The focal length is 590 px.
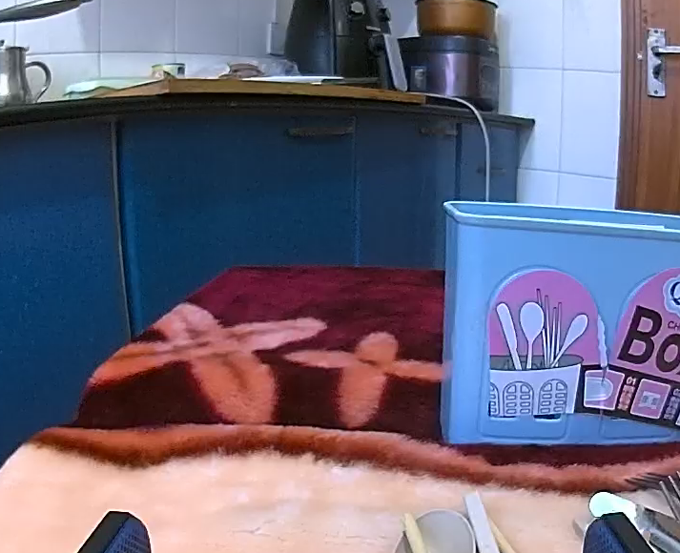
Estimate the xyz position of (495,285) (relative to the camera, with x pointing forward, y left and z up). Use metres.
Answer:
(0.249, -0.067, -0.003)

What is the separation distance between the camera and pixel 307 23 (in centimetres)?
127.9

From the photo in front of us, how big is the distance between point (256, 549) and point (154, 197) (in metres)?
0.604

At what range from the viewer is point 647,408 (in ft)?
0.825

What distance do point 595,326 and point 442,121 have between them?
3.488ft

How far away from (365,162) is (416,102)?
0.160 meters

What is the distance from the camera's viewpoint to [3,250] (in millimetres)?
570

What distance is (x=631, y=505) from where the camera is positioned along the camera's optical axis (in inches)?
7.86

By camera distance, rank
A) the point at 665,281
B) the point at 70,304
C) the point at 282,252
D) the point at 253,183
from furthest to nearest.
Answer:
1. the point at 282,252
2. the point at 253,183
3. the point at 70,304
4. the point at 665,281

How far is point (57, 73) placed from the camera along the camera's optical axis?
3.434 ft

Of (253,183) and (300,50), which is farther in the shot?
(300,50)

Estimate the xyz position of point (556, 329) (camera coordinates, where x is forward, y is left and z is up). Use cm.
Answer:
(24.7, -9.5, -2.2)

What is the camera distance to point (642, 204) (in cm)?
135.3

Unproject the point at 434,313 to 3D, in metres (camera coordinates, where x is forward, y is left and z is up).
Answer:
(0.447, -0.072, -0.028)

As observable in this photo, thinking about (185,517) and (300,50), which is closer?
(185,517)

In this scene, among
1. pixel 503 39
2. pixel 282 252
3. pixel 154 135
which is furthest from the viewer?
pixel 503 39

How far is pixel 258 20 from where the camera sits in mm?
1431

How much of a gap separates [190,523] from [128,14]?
1.229 meters

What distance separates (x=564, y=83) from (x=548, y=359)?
1481 millimetres

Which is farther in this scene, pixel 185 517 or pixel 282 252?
pixel 282 252

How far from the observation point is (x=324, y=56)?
4.135ft

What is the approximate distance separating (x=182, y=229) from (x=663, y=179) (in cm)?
116.8

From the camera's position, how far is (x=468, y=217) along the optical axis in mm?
247
